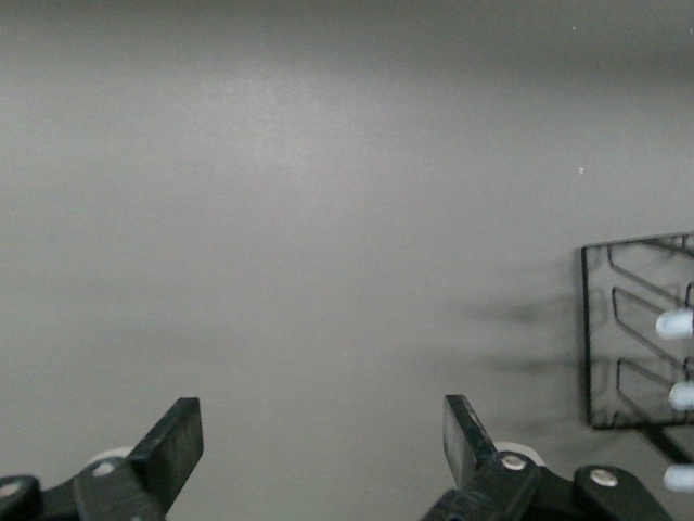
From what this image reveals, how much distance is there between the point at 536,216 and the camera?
0.490m

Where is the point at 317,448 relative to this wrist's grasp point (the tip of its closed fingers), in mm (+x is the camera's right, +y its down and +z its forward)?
(-36, 192, 416)

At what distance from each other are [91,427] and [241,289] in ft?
1.098

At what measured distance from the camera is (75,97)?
0.553m

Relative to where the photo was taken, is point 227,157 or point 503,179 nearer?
point 503,179

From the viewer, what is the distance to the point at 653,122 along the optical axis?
0.456m

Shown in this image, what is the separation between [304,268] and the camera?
0.543 metres

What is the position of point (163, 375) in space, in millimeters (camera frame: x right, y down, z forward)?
(-269, 157, 600)

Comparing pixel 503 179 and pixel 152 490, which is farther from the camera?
pixel 503 179

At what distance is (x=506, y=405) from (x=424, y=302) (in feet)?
0.554

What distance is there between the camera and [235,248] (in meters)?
0.552

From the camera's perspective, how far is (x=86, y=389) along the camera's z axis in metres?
0.623

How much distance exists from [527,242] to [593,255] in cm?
7.6

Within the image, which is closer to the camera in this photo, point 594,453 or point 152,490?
point 152,490

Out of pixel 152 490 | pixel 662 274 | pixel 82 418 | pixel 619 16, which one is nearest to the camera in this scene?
pixel 152 490

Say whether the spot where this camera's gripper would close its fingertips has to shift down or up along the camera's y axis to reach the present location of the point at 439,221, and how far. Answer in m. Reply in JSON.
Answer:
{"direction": "up", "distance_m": 0.114}

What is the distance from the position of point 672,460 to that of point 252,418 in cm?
53.8

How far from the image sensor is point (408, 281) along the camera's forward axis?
1.723ft

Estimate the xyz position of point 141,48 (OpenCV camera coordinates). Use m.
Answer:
(-0.265, -0.275, 0.529)

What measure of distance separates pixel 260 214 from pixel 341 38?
0.232 metres

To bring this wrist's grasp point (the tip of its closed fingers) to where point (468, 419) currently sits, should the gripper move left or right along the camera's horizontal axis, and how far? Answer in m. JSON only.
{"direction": "right", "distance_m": 0.047}

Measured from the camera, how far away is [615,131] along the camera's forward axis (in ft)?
1.519

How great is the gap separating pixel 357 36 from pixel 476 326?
14.77 inches

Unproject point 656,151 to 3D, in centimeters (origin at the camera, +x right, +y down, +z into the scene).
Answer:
(33.8, -12.6, 46.0)

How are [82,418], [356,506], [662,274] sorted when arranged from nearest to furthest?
[662,274] < [356,506] < [82,418]

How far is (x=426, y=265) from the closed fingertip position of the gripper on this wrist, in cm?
37.5

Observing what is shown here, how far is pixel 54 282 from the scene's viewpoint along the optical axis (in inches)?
23.74
